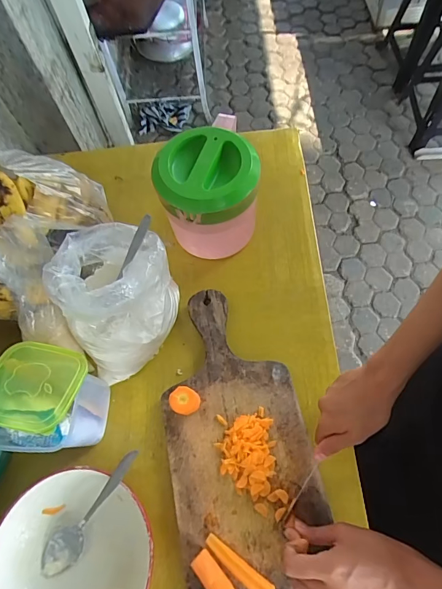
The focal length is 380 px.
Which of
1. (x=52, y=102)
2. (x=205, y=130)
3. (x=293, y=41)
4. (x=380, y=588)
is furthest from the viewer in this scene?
(x=293, y=41)

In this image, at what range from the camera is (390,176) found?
1552 mm

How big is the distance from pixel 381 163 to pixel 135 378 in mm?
1483

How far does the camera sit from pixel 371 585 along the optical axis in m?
0.348

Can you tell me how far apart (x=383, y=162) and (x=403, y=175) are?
98 mm

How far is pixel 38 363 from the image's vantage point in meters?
0.435

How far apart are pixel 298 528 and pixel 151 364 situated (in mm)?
267

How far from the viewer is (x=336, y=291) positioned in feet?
4.478

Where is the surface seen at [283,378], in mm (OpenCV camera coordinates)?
(81, 107, 494)

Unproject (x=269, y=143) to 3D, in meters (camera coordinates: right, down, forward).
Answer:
(0.086, -0.265, 0.662)

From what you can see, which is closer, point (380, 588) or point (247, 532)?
point (380, 588)

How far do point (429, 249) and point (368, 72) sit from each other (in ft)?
3.290

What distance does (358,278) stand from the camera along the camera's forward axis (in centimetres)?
137.9

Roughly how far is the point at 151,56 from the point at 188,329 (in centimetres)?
166.0

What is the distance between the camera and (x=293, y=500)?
433 millimetres

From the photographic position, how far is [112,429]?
0.510 meters

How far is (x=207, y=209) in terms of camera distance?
0.468 m

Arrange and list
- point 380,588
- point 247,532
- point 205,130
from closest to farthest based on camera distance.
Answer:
point 380,588
point 247,532
point 205,130

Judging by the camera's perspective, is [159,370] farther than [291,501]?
Yes

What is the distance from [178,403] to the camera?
1.453 ft

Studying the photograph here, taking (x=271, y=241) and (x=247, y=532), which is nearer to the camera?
(x=247, y=532)

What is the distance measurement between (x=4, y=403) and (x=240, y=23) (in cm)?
228.3

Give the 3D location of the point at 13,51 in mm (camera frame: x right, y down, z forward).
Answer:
(-404, -475, 754)
